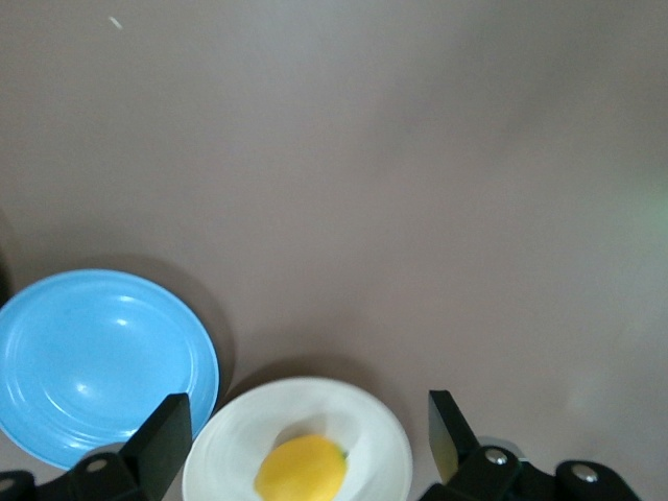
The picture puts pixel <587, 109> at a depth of 38 centimetres.
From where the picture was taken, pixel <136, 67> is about 33 centimetres away.
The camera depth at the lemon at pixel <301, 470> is 37 centimetres.
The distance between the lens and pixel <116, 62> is 32 centimetres.
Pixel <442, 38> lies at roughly 35 centimetres from the camera.
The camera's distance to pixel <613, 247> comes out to 41 centimetres.
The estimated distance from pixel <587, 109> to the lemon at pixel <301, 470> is 43 centimetres.
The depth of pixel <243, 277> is 37 centimetres.
